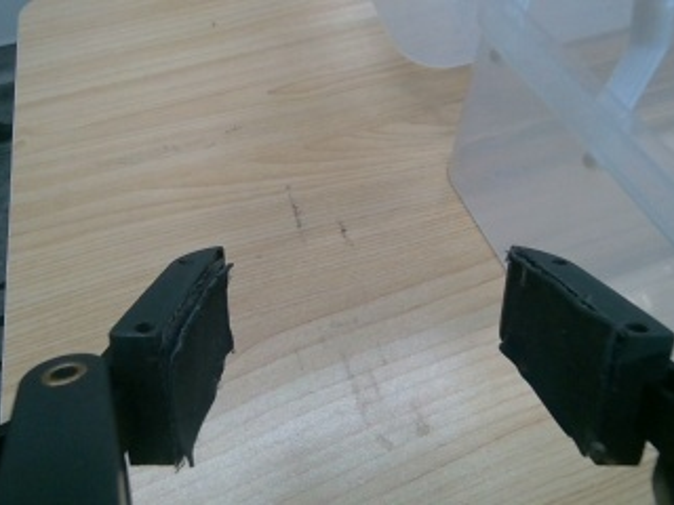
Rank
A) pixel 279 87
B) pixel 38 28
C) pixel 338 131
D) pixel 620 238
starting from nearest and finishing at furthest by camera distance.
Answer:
pixel 620 238
pixel 338 131
pixel 279 87
pixel 38 28

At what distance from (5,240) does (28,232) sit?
895 mm

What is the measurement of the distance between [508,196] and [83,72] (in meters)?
0.289

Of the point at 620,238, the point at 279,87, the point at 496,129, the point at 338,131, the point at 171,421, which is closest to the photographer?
the point at 171,421

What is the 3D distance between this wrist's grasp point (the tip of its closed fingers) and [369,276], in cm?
11.0

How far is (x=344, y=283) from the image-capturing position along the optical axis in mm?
222

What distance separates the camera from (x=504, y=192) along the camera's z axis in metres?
0.208

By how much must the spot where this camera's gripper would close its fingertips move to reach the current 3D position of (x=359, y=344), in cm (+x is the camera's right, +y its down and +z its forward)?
(0.5, 3.4, 9.1)

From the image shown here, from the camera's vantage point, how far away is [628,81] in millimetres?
137

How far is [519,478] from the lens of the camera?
0.176 metres

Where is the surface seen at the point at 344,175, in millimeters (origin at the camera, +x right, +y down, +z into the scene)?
(4, -43, 257)

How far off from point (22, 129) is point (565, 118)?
0.302 metres

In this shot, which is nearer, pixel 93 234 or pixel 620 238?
pixel 620 238

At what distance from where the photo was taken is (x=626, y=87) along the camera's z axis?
0.138 metres

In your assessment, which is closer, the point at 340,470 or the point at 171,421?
the point at 171,421

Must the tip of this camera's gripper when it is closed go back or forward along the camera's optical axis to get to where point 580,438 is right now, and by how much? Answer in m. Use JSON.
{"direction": "back", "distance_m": 0.034}

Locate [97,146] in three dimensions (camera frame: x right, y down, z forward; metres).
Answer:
(-0.145, -0.065, 0.271)

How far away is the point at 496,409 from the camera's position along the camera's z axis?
0.624 feet

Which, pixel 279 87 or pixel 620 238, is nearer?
pixel 620 238

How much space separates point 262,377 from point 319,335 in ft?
0.102

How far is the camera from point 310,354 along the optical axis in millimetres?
203

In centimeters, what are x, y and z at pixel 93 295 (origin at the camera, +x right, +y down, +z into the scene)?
(-11.9, 2.1, 21.8)

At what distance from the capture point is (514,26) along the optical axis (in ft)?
0.532

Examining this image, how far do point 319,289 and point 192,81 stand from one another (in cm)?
17.8

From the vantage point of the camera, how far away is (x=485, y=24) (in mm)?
176

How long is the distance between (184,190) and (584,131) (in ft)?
0.640

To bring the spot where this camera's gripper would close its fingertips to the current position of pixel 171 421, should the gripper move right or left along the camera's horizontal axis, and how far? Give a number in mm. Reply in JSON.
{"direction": "left", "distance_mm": 31}
